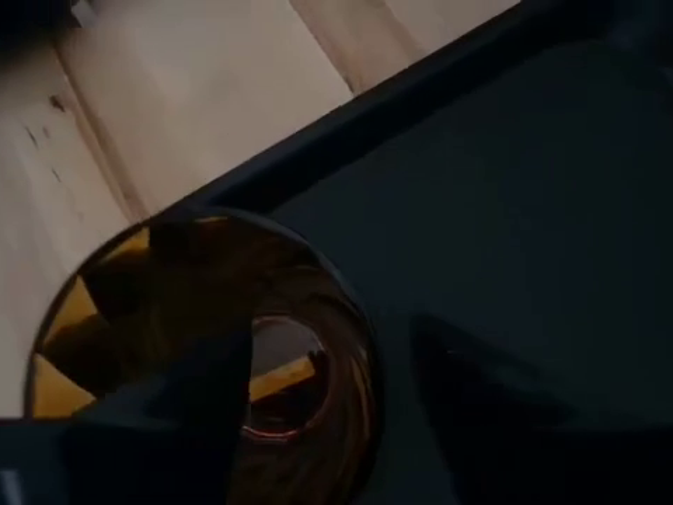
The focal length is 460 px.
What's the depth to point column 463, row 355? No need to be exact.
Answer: 8 centimeters
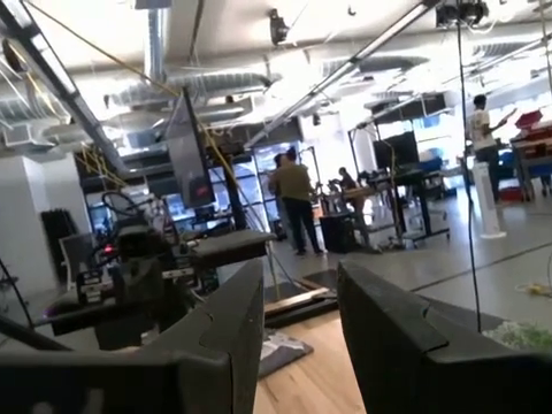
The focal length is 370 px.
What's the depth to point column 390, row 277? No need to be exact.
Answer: 360 centimeters
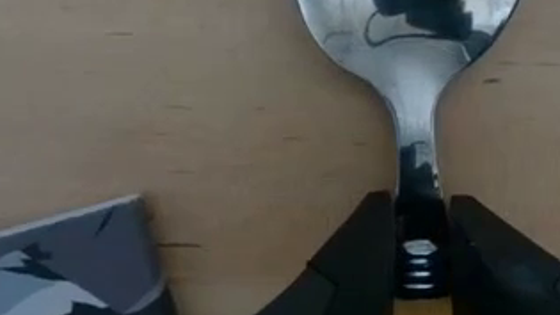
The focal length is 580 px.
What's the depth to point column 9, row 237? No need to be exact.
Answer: 10 centimeters
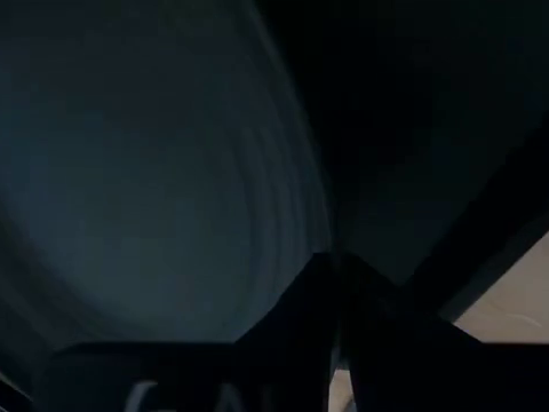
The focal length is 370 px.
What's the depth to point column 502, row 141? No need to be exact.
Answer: 13 centimeters
